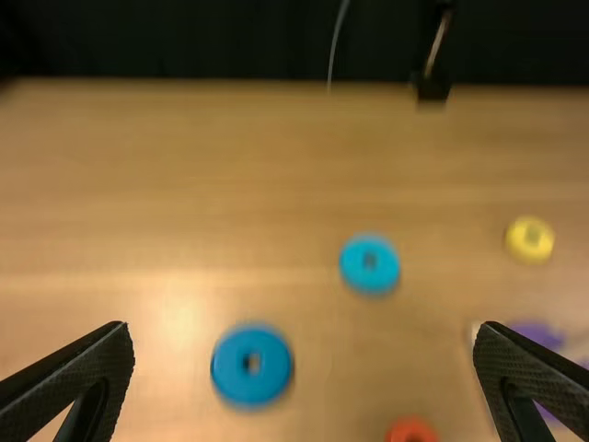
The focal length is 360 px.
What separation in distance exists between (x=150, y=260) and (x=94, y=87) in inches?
13.29

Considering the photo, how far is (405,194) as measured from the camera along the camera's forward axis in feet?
1.446

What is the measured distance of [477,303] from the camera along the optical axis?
0.356m

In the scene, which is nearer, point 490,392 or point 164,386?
point 490,392

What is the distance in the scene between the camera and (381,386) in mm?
302

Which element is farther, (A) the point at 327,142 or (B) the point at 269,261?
(A) the point at 327,142

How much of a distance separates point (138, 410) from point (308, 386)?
0.447 ft

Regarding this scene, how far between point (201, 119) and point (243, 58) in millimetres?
199

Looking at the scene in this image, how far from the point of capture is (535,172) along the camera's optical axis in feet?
1.574

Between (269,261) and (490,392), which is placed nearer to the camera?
(490,392)

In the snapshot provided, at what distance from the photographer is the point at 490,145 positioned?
50.9 centimetres

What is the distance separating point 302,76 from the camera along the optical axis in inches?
26.35

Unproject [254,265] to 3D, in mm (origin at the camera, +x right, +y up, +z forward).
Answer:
(-44, -47, 367)

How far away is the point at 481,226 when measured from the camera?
417 mm

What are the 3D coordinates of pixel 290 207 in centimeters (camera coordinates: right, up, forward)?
(-0.8, 1.3, 41.8)

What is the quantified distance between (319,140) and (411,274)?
0.735 ft

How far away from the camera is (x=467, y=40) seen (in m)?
0.647
